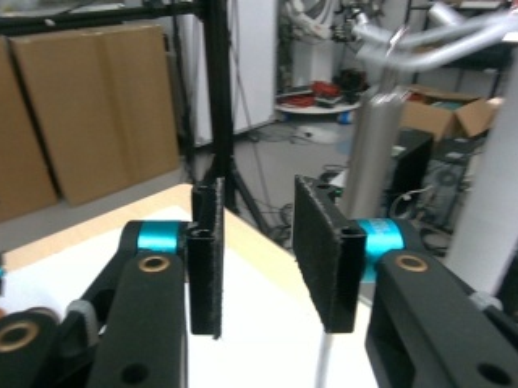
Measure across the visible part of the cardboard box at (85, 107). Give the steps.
Physical size: about 75.6 cm
Opposite edges: (39, 123), (168, 81)
Apparent size = sqrt((168 - 39)^2 + (123 - 81)^2) = 136 px
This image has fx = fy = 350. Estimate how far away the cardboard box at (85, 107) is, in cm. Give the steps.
Distance from the camera = focal length * physical size / apparent size = 350 * 75.6 / 136 = 194.6 cm
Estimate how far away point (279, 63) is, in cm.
308.2
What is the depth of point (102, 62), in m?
1.85
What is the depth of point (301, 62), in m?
3.12
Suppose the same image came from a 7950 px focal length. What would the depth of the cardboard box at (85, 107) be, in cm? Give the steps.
Distance from the camera = focal length * physical size / apparent size = 7950 * 75.6 / 136 = 4419.3 cm
